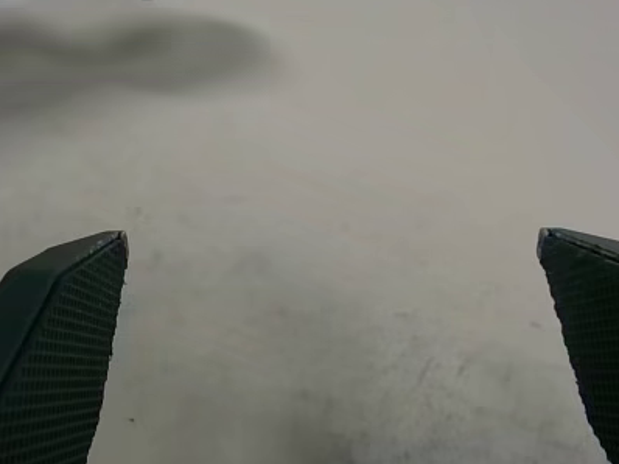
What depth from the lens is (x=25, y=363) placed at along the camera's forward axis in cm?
6.5

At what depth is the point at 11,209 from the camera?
225mm

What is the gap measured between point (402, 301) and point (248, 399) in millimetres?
63

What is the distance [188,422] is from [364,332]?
0.06m

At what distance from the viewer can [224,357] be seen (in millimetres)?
182

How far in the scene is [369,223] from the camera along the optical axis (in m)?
0.24

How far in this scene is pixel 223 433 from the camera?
0.16m

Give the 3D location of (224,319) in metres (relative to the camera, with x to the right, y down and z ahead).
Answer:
(-0.027, 0.027, 0.194)

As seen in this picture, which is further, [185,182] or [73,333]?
[185,182]

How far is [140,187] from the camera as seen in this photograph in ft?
0.80

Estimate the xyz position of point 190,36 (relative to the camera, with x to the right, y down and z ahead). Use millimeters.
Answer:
(-69, -114, 348)

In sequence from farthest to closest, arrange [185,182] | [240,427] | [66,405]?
[185,182] > [240,427] > [66,405]

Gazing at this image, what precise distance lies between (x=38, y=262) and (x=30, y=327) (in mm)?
16

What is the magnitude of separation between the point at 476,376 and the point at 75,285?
13.8cm

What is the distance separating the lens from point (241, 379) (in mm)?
177

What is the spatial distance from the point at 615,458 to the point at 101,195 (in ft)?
0.65

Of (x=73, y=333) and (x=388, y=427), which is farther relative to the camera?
(x=388, y=427)

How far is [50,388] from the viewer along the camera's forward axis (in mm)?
71

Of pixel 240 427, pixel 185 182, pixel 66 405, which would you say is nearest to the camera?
pixel 66 405

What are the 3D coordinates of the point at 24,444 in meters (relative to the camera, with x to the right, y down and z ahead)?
(-0.030, 0.022, 0.064)

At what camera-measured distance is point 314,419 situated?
0.17 metres

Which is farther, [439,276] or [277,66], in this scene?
[277,66]

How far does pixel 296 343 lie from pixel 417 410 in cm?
3.9
